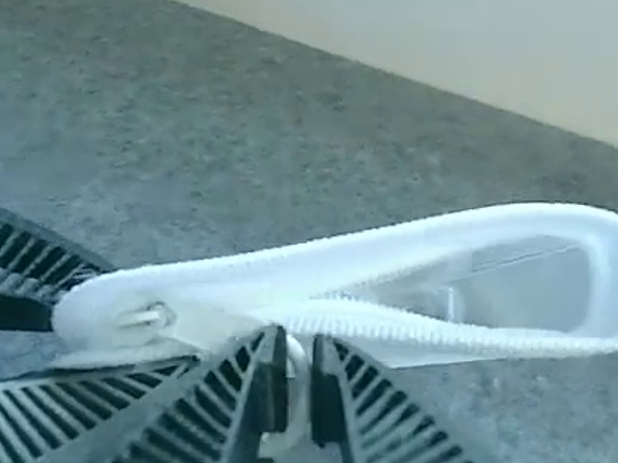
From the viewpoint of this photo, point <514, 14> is 47.9 cm away.
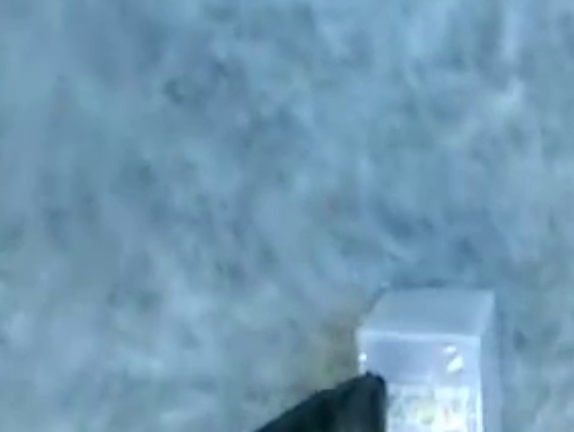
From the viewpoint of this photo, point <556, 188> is 11.5 cm away.
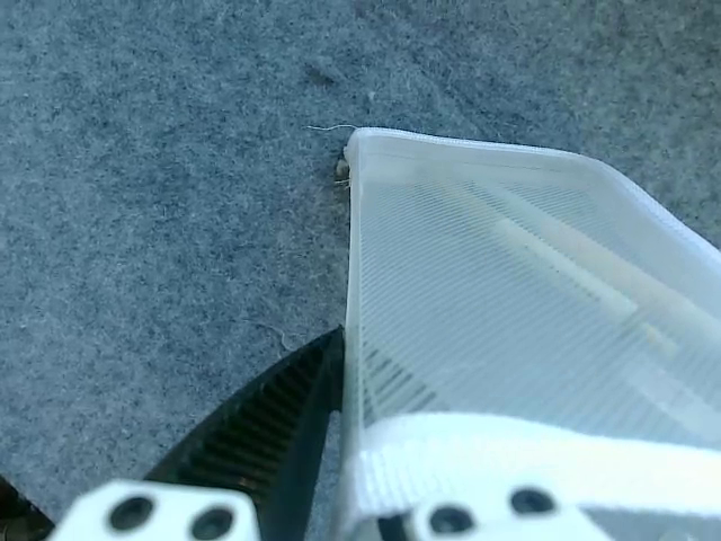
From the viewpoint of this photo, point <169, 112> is 26.7 cm away.
